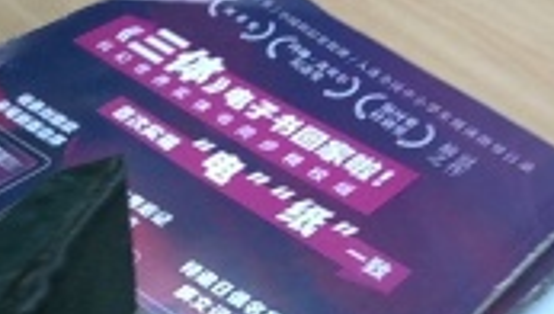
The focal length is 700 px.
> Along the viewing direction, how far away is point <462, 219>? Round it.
19 centimeters.
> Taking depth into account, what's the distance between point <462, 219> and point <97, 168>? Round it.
13 centimeters.
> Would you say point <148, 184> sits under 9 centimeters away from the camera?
No.
